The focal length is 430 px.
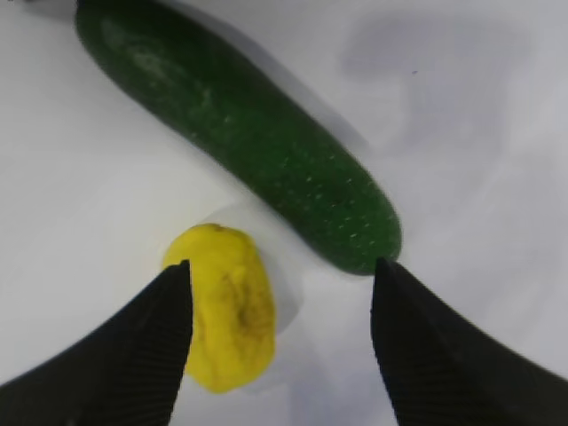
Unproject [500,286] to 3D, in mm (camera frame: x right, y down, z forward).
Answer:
(134, 56, 274)

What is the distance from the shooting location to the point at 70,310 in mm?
184

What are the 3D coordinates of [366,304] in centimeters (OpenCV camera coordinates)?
(4.4, 5.9, 23.9)

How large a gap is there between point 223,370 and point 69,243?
8.2cm

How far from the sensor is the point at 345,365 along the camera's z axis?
23.7cm

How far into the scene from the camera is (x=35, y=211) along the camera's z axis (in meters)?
0.176

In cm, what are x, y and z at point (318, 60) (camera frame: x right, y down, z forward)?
(1.6, -6.6, 21.2)

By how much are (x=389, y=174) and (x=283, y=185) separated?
0.264 ft

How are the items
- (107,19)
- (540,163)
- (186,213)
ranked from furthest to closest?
(540,163)
(186,213)
(107,19)

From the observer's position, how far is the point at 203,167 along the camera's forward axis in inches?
7.78

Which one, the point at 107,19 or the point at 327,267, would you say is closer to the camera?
the point at 107,19

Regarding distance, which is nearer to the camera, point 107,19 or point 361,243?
point 107,19

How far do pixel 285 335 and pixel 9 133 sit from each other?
15.2cm

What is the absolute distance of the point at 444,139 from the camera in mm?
245

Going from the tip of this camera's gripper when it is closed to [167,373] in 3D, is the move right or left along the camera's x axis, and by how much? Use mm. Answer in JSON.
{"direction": "left", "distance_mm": 25}

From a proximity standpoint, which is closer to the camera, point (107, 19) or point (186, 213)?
point (107, 19)

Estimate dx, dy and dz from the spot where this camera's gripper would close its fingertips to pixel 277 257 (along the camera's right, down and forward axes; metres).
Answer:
(-0.003, 0.005, 0.095)

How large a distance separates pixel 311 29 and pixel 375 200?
0.285ft

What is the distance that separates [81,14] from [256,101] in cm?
6.8

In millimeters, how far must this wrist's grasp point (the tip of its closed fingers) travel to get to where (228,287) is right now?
51

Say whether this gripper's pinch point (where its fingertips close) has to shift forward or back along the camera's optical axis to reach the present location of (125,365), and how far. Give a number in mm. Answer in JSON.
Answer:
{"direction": "back", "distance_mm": 49}

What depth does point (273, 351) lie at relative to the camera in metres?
0.187

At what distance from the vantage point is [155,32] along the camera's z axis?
0.154 metres

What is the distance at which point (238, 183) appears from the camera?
20.4 centimetres

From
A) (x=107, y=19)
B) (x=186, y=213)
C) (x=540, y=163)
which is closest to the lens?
(x=107, y=19)

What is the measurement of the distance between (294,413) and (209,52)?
18.1cm

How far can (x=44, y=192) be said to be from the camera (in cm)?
17.7
